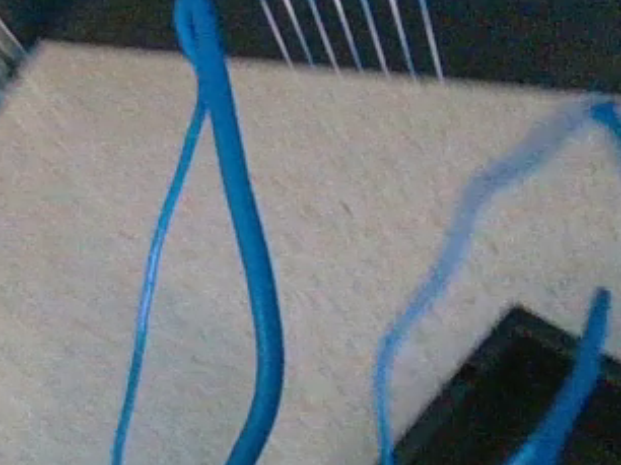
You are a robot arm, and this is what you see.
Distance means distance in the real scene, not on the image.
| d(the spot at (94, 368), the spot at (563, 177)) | 29.0 cm |
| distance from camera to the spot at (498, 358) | 32.1 cm |
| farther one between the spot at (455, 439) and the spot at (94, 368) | The spot at (94, 368) |
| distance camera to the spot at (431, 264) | 44.6 cm |
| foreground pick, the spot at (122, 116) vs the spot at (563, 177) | The spot at (563, 177) |
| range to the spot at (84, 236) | 54.6 cm |
